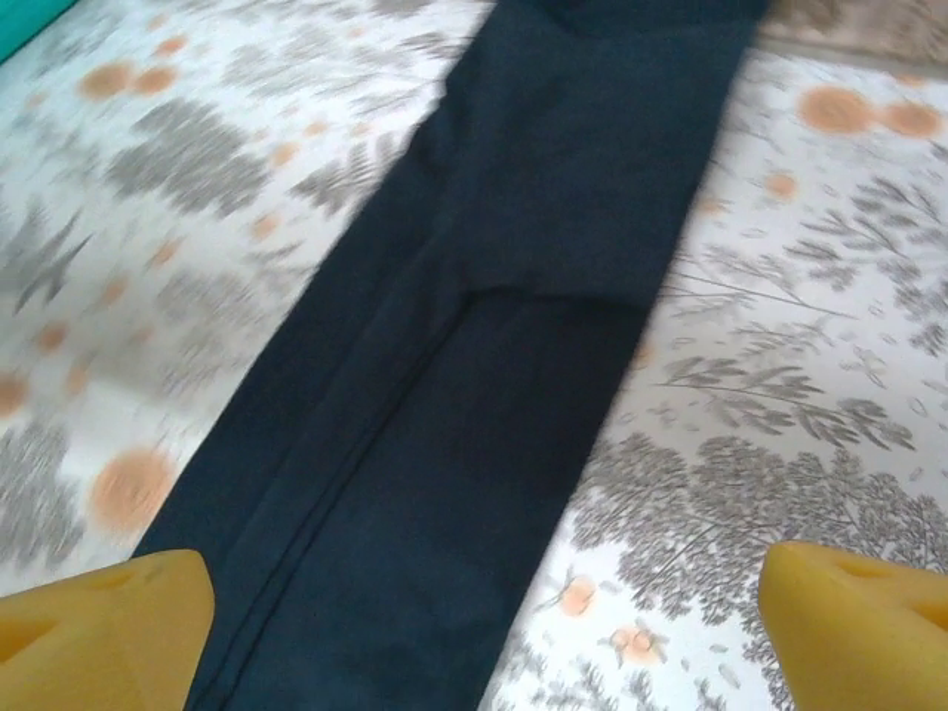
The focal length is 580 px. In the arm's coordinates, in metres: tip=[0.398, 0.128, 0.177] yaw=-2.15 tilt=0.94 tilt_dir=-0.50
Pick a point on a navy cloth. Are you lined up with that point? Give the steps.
Navy cloth: at (376, 489)
Going straight down, the gripper lands at: (526, 628)
Error right in the picture ≈ -0.065 m
Error up in the picture ≈ 0.059 m
Picture right, in the arm's axes = (cos(yaw), sin(yaw)) = (cos(-2.15), sin(-2.15)) = (-0.547, -0.837)
Picture up, in the arm's axes = (-sin(yaw), cos(yaw)) = (0.837, -0.547)
Move = error right · picture right + error up · picture up = -0.065 · (-0.547, -0.837) + 0.059 · (0.837, -0.547) = (0.085, 0.022) m
New position = tip + move = (0.398, 0.128) + (0.085, 0.022) = (0.483, 0.150) m
Distance to move = √(0.085² + 0.022²) = 0.088 m
Lined up (within 0.02 m)? 0.088 ≥ 0.02, so no
